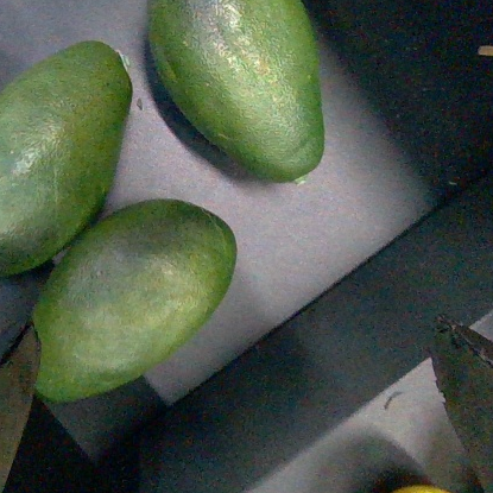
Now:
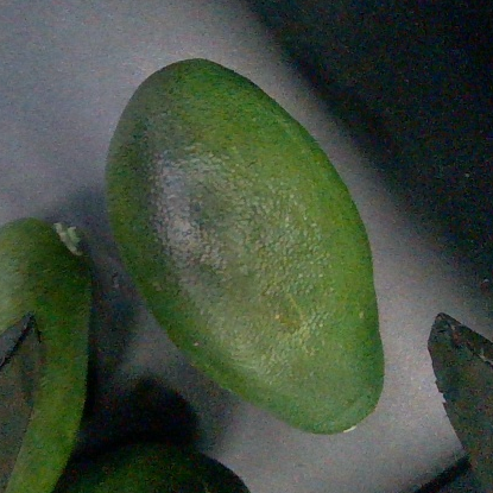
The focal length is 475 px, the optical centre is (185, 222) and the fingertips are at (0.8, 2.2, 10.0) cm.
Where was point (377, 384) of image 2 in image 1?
[319, 138]
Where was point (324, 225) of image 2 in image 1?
[287, 11]
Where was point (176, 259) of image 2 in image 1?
[199, 21]
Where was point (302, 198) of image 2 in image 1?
out of view
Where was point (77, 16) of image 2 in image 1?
out of view
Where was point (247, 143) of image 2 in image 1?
out of view
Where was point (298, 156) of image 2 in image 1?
out of view
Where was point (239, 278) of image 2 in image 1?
[237, 34]
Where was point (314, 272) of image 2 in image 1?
[280, 37]
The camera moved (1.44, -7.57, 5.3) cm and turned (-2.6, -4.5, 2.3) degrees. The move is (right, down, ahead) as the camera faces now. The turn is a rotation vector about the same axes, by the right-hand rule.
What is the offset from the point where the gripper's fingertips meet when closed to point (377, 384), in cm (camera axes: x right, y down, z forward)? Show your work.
Match in image 1: (319, 138)
Lens distortion: small
With the camera's turn undone = (319, 138) rotated by (2.6, 4.5, -2.3) degrees = (358, 107)
Shift in y = 107 − 384 = -277 px
Pixels from centre = 107 − 222 = -115 px
Depth = (focal length × move down − pixels from centre × move ahead) ÷ shift = (475 × (-7.57) − (-115) × 5.3) ÷ (-277) = (-3595.75 − (-609.5)) ÷ (-277) = -2986.25 ÷ (-277) = 10.8 cm
Right of the camera = (x − centre x) × depth ÷ focal length = (377 − 185) × 10.8 ÷ 475 = 4.4 cm
Down from the camera = (y − centre y) × depth ÷ focal length = (384 − 222) × 10.8 ÷ 475 = 3.7 cm
Offset = (right, down, depth) − fingertips = (4.4, 3.7, 10.8) − (0.8, 2.2, 10.0) = (3.6, 1.5, 0.8) cm
Between the fingers? maybe
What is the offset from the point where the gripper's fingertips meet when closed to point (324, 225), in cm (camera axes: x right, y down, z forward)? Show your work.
Match in image 1: (287, 11)
Lens distortion: small
With the camera's turn undone = (287, 11) rotated by (2.6, 4.5, -2.3) degrees = (320, -25)
Shift in y = -25 − 225 = -250 px
Pixels from centre = -25 − 222 = -247 px
Depth = (focal length × move down − pixels from centre × move ahead) ÷ shift = (475 × (-7.57) − (-247) × 5.3) ÷ (-250) = (-3595.75 − (-1309.1)) ÷ (-250) = -2286.65 ÷ (-250) = 9.1 cm
Right of the camera = (x − centre x) × depth ÷ focal length = (324 − 185) × 9.1 ÷ 475 = 2.7 cm
Down from the camera = (y − centre y) × depth ÷ focal length = (225 − 222) × 9.1 ÷ 475 = 0.1 cm
Offset = (right, down, depth) − fingertips = (2.7, 0.1, 9.1) − (0.8, 2.2, 10.0) = (1.9, -2.1, -0.9) cm
Between the fingers? no
